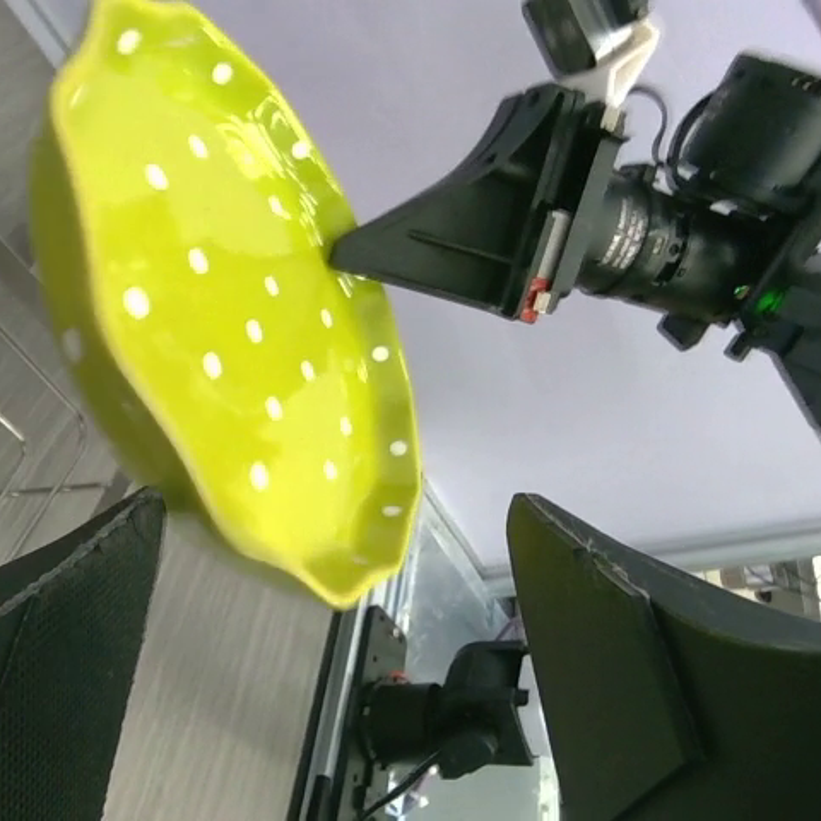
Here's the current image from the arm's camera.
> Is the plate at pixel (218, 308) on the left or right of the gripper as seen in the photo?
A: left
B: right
A
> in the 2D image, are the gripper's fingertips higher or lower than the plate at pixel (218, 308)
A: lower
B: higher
A
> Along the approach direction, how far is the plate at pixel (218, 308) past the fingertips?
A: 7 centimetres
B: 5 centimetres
A
